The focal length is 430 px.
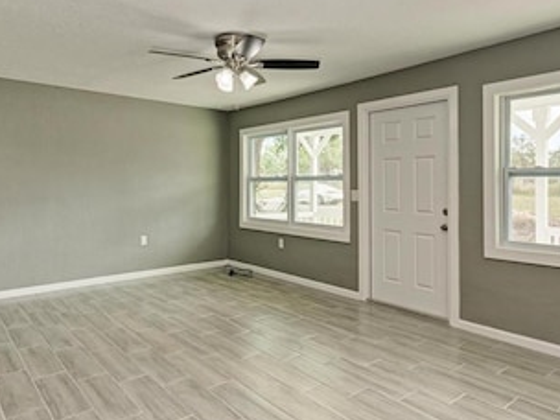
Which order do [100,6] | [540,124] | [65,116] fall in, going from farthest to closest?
[65,116], [540,124], [100,6]

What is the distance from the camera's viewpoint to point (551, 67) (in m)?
3.28

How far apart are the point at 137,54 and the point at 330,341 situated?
9.66 ft

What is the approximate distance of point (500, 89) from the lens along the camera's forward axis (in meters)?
3.57

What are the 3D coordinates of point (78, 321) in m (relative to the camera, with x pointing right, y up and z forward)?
(-1.88, -1.01, 3.98)

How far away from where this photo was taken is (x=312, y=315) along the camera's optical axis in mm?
4302

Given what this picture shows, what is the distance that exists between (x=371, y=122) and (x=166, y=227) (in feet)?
10.2

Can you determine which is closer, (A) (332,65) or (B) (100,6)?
(B) (100,6)

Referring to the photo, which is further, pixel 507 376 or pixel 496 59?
pixel 496 59

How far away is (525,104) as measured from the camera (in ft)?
11.7

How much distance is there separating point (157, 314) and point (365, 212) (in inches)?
95.1

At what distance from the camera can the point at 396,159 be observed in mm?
4526

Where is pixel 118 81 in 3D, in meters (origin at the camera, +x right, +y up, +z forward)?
(-1.84, 1.47, 4.67)

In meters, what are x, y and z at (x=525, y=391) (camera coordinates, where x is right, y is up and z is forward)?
(1.49, -1.09, 2.84)

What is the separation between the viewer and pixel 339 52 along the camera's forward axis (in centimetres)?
373

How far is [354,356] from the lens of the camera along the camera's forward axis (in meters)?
3.32

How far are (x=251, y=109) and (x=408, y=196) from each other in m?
2.79

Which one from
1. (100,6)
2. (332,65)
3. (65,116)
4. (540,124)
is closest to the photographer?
(100,6)

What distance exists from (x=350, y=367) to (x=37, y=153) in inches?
161

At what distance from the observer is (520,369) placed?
3.16m

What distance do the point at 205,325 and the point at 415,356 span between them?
1787mm

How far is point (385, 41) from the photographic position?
11.4 ft
